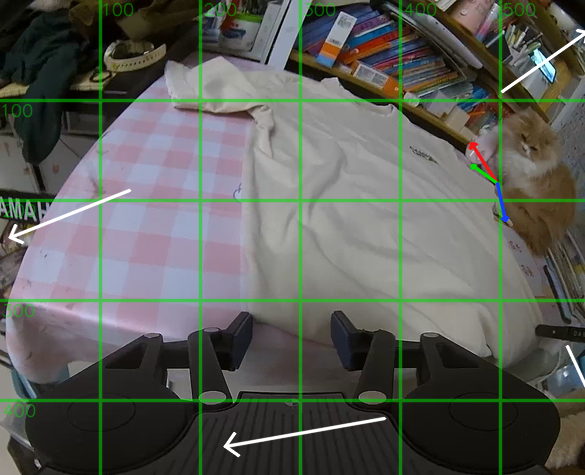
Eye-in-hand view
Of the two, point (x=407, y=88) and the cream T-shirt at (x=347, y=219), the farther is point (x=407, y=88).
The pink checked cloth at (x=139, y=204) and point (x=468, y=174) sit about 0.67 m from each other.
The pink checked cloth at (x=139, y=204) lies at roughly 0.18 m from the camera.
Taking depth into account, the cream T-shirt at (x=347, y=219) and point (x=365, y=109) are 0.37 m apart.
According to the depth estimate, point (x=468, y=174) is 0.55 m from the camera.
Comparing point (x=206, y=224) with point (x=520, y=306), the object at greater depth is point (x=520, y=306).
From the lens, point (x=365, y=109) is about 0.50 m away.
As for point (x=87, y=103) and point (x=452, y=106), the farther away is point (x=452, y=106).
